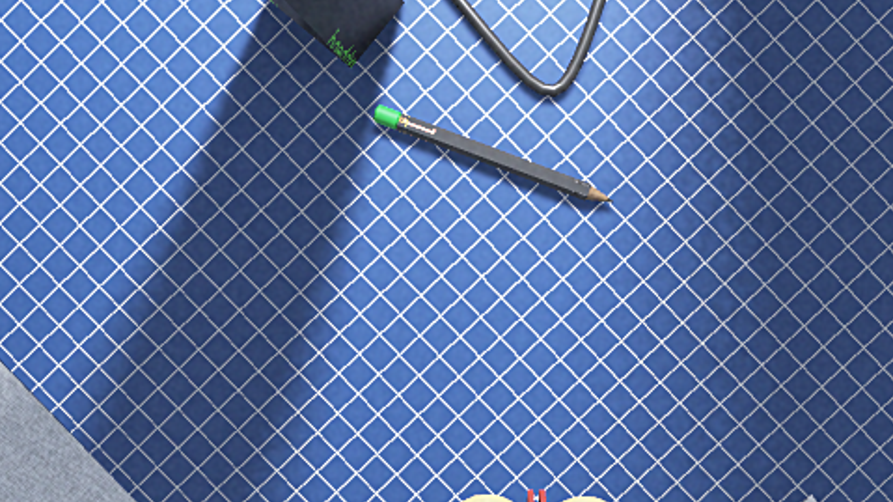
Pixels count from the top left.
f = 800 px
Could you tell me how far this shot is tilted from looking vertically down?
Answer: 4°
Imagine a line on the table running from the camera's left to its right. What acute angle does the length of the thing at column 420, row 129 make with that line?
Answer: 20°
